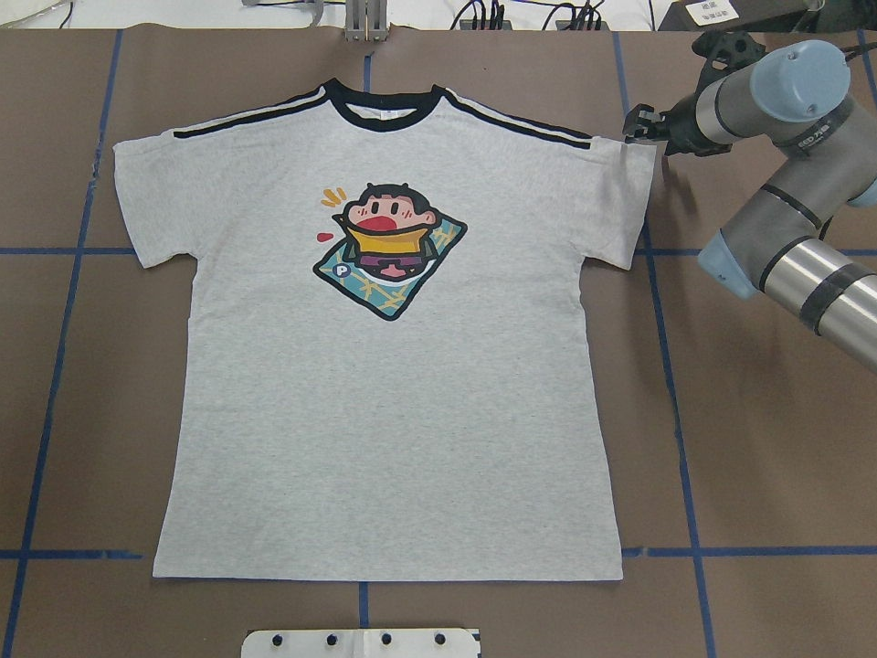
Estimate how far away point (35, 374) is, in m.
0.829
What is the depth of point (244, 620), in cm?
73.1
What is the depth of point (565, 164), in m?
0.943
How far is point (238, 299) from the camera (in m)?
0.866
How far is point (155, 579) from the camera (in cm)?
74.0
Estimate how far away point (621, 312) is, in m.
0.870
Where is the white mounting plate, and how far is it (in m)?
(309, 642), 0.708 m
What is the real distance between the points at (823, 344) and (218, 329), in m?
0.812
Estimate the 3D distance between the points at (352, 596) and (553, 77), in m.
0.825
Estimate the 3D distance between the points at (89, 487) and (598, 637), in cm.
62.9
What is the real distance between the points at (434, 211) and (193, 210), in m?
0.344
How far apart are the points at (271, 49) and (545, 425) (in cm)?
72.1
